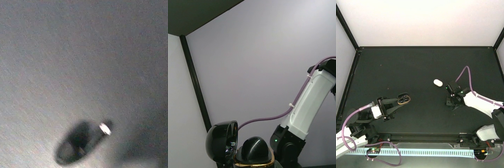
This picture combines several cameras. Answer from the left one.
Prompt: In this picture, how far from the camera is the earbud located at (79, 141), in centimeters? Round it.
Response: It's roughly 12 cm from the lens.

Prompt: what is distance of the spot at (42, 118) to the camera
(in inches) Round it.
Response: Roughly 5 in from the viewpoint.

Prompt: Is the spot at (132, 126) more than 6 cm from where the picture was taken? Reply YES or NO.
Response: YES.

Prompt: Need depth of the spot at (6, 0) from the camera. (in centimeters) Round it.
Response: I'd say 12 cm.

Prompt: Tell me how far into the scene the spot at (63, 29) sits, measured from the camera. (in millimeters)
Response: The depth is 117 mm.

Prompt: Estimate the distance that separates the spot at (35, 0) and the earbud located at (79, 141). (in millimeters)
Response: That's roughly 79 mm.

